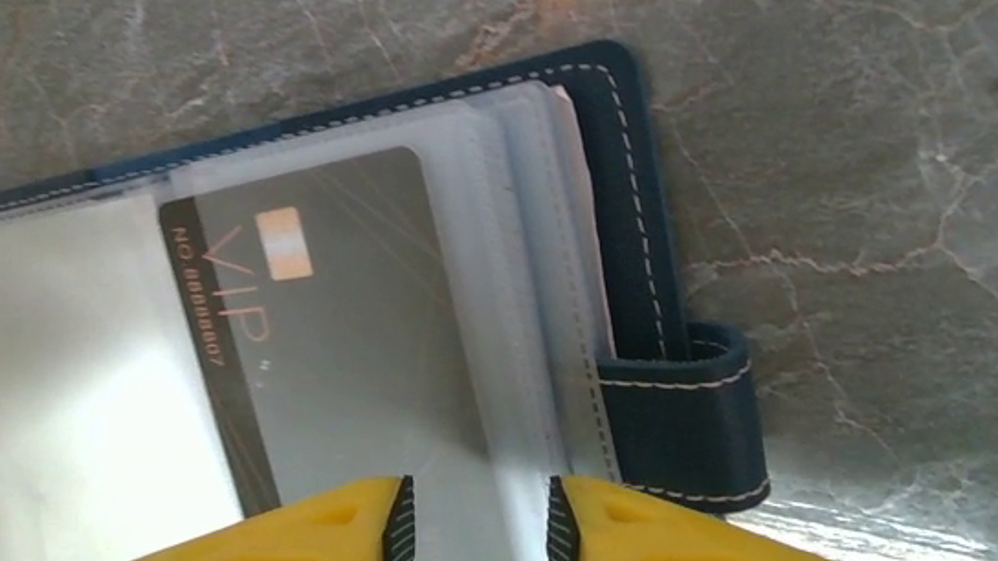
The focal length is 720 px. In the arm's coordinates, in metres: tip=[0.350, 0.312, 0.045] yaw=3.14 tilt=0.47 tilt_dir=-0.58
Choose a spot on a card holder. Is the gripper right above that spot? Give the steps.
Card holder: pixel (677, 376)
Spot straight below the gripper: (512, 466)
Offset right in the image ≈ 0.023 m
Offset up in the image ≈ 0.017 m
Image right, in the arm's axes = (cos(yaw), sin(yaw)) = (cos(3.14), sin(3.14)) = (-1.000, 0.002)
Image up, in the arm's axes = (-sin(yaw), cos(yaw)) = (-0.002, -1.000)
Move = offset right × image right + offset up × image up = 0.023 × (-1.000, 0.002) + 0.017 × (-0.002, -1.000) = (-0.023, -0.017) m
New position = tip + move = (0.350, 0.312) + (-0.023, -0.017) = (0.327, 0.295) m
Length of the move = √((-0.023)² + (-0.017)²) = 0.029 m
Lined up (within 0.02 m)? 0.029 ≥ 0.02, so no
